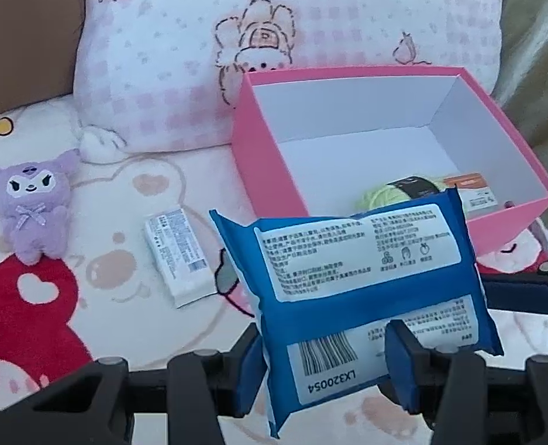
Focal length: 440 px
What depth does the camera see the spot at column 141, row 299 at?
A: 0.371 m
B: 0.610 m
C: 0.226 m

A: 0.371 m

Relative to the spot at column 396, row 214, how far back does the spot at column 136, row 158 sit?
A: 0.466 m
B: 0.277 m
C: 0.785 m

B: 0.277 m

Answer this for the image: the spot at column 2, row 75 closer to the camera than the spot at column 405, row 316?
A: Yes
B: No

B: No

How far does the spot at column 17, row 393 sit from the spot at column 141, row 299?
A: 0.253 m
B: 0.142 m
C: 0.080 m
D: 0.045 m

B: 0.142 m

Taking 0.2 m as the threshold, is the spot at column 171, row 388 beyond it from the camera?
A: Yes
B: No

B: No

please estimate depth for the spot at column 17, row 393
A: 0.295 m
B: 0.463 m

A: 0.295 m

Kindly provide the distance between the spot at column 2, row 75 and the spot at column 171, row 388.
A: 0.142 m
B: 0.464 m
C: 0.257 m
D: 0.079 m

B: 0.464 m

